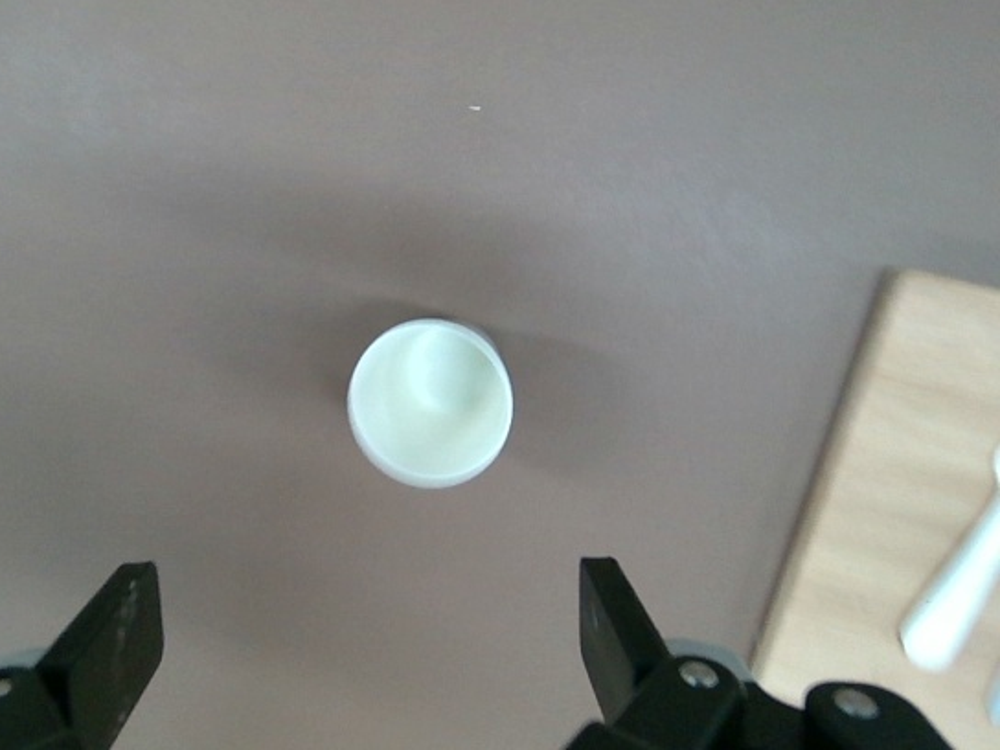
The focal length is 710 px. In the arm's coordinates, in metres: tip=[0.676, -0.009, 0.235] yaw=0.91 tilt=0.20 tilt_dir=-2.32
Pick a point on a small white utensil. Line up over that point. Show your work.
Small white utensil: at (954, 603)
Spot straight below the gripper: (476, 375)
Gap right in the image ≈ 0.243 m
Gap up in the image ≈ -0.110 m
Image right, in the arm's axes = (cos(yaw), sin(yaw)) = (cos(0.91), sin(0.91)) = (0.614, 0.790)
Image up, in the arm's axes = (-sin(yaw), cos(yaw)) = (-0.790, 0.614)
Move = gap right · image right + gap up · image up = 0.243 · (0.614, 0.790) + (-0.110) · (-0.790, 0.614) = (0.236, 0.124) m
New position = tip + move = (0.676, -0.009) + (0.236, 0.124) = (0.912, 0.115) m
Distance to move = √(0.236² + 0.124²) = 0.267 m
Lined up already (within 0.02 m)? 0.267 ≥ 0.02, so no
